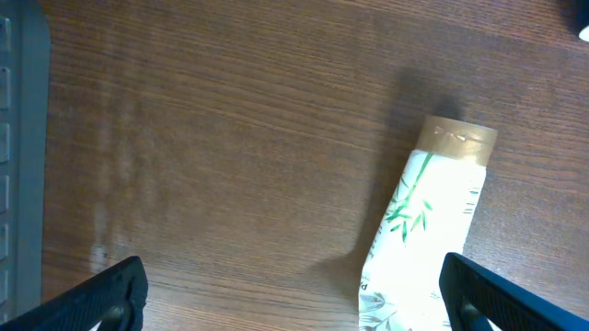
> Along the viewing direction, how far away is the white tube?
About 208 mm
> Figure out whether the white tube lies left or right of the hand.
Right
